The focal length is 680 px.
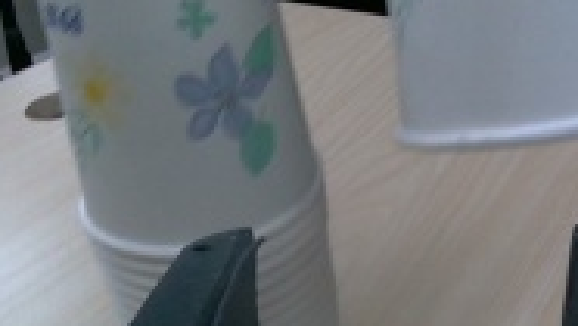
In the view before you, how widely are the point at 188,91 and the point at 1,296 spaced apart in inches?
8.66

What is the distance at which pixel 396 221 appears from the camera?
0.347m

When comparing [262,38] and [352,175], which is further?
[352,175]

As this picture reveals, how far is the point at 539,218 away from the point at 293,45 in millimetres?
297

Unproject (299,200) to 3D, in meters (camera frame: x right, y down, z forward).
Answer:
(0.004, 0.011, 0.191)

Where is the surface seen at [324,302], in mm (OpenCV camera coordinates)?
(12, 45, 214)

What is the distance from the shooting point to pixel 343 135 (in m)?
0.431

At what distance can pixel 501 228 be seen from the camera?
0.331 m

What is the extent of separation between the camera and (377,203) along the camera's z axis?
363mm

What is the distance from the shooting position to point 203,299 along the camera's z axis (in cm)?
8.6

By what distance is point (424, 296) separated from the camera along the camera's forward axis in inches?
11.63

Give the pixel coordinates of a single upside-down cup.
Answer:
(545,4)

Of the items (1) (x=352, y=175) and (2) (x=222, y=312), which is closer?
(2) (x=222, y=312)

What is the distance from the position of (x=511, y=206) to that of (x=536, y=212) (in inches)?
0.52

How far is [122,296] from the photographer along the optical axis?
0.651 ft

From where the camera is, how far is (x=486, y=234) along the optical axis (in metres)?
0.328

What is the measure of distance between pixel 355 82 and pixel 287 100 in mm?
321
